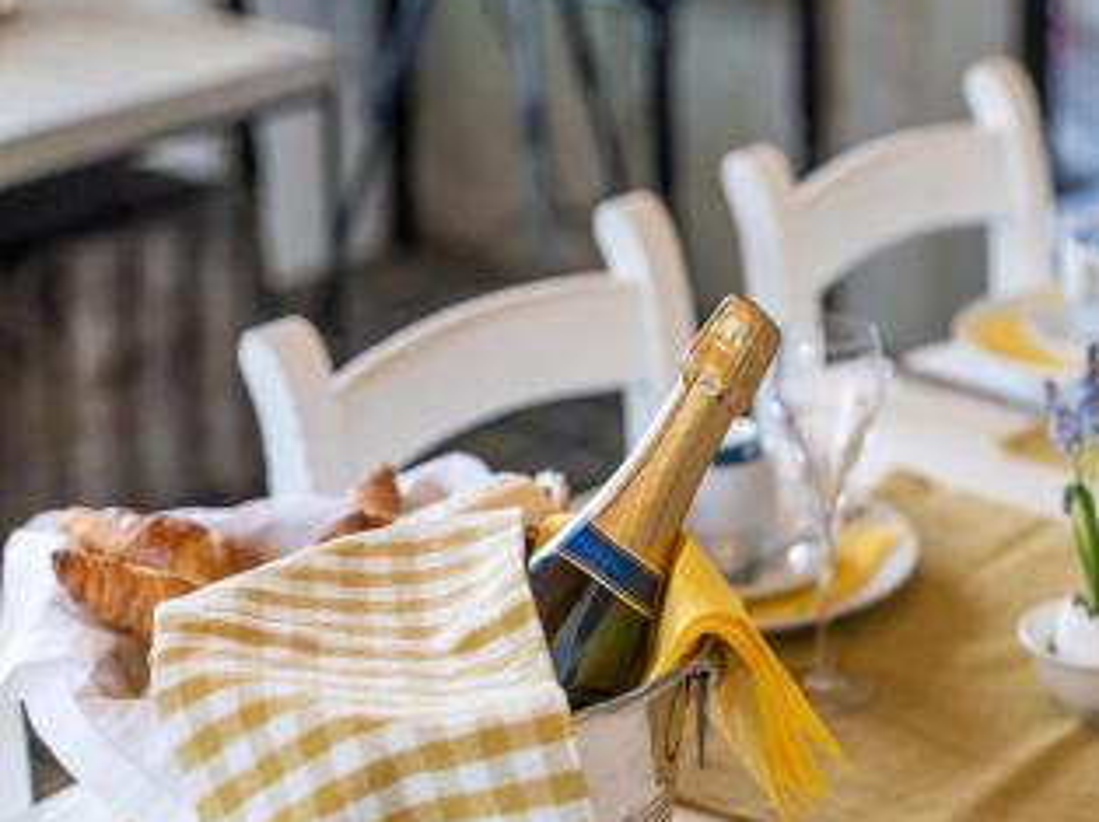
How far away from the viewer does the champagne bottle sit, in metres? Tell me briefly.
Depth: 1.94 m.
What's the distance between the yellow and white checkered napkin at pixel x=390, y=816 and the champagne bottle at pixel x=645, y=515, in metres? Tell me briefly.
~0.19 m
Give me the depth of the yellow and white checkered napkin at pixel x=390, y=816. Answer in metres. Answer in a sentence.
Its depth is about 1.87 m.
